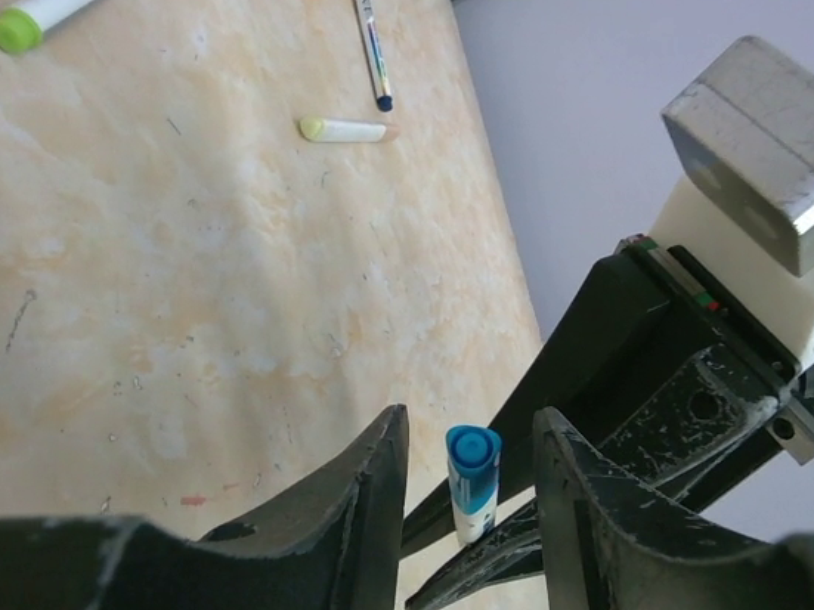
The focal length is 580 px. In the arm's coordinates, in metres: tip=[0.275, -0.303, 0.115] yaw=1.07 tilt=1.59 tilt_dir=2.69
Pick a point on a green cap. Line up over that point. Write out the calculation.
Green cap: pixel (15, 33)
Going straight down, the gripper lands at: (183, 502)
Gap right in the picture ≈ -0.116 m
Gap up in the picture ≈ 0.086 m
Picture right, in the arm's axes = (cos(yaw), sin(yaw)) = (cos(1.07), sin(1.07)) = (0.480, 0.877)
Picture up, in the arm's axes = (-sin(yaw), cos(yaw)) = (-0.877, 0.480)
Move = gap right × picture right + gap up × picture up = -0.116 × (0.480, 0.877) + 0.086 × (-0.877, 0.480) = (-0.131, -0.060) m
Target = tip + move = (0.275, -0.303) + (-0.131, -0.060) = (0.144, -0.363) m
Length of the move = √((-0.131)² + (-0.060)²) = 0.144 m
Lined up to begin with (within 0.02 m)? 0.144 ≥ 0.02, so no
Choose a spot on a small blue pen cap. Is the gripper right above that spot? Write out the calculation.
Small blue pen cap: pixel (476, 446)
Going straight down, the gripper lands at: (183, 502)
Gap right in the picture ≈ -0.032 m (measured parallel to the ground, though from here the point appears right of the landing spot)
Gap up in the picture ≈ -0.033 m (measured parallel to the ground, though from here the point appears above the landing spot)
Picture right, in the arm's axes = (cos(yaw), sin(yaw)) = (cos(1.07), sin(1.07)) = (0.480, 0.877)
Picture up, in the arm's axes = (-sin(yaw), cos(yaw)) = (-0.877, 0.480)
Move = gap right × picture right + gap up × picture up = -0.032 × (0.480, 0.877) + (-0.033) × (-0.877, 0.480) = (0.014, -0.044) m
Target = tip + move = (0.275, -0.303) + (0.014, -0.044) = (0.289, -0.347) m
Length of the move = √(0.014² + (-0.044)²) = 0.046 m
Lined up (within 0.02 m)? 0.046 ≥ 0.02, so no
